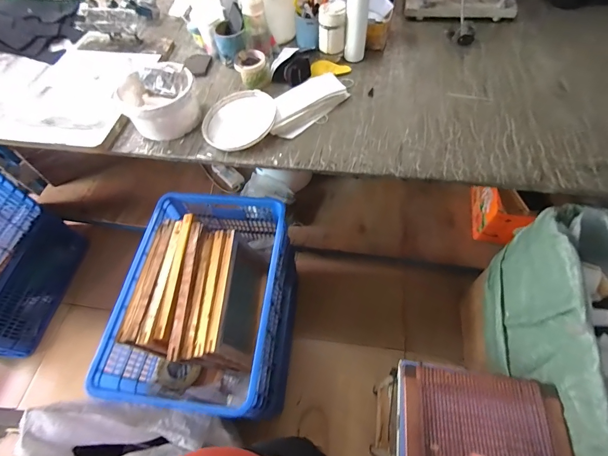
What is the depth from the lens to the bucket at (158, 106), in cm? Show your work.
Edges: (115, 99), (198, 99)
Real size parallel to the image plane ≈ 23.7 cm
Apparent size = 198 − 115 = 83 px
Focal length ≈ 330 px
Distance from the camera = focal length × real size ÷ apparent size = 330 × 23.7 ÷ 83 = 94.2 cm
